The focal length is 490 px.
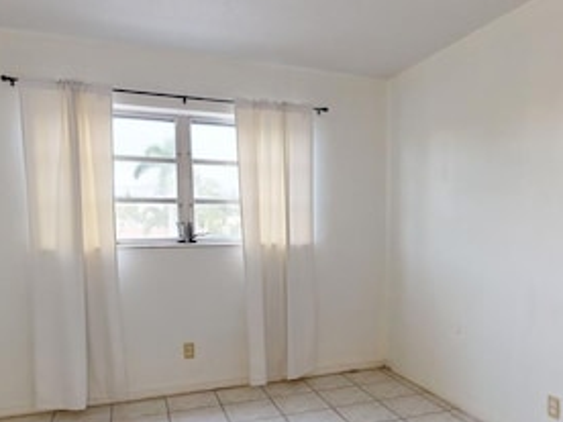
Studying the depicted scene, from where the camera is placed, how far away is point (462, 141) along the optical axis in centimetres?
296

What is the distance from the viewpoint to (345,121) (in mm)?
3757

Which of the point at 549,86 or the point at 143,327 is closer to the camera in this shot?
the point at 549,86

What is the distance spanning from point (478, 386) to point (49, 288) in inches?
103

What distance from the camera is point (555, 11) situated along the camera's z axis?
2279mm

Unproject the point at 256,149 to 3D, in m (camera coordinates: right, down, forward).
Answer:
(-0.14, -0.39, 3.45)

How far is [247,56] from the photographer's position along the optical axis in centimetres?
339

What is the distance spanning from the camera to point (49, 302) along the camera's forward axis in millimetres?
3060

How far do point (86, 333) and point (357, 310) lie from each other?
6.26 ft

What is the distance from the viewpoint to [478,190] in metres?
2.78

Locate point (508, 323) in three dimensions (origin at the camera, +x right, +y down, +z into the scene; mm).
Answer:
(1239, 610, 2496)

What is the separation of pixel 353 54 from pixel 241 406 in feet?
7.83

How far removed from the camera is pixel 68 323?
120 inches

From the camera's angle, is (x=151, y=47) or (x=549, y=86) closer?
(x=549, y=86)

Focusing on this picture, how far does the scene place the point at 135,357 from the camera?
3.29m

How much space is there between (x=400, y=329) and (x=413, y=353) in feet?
0.78

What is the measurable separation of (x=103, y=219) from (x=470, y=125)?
2281mm

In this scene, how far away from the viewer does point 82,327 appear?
3.06m

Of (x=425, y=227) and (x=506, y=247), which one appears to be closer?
(x=506, y=247)

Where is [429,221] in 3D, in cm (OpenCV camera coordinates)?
(103, 8, 329)

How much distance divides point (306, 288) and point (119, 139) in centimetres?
158
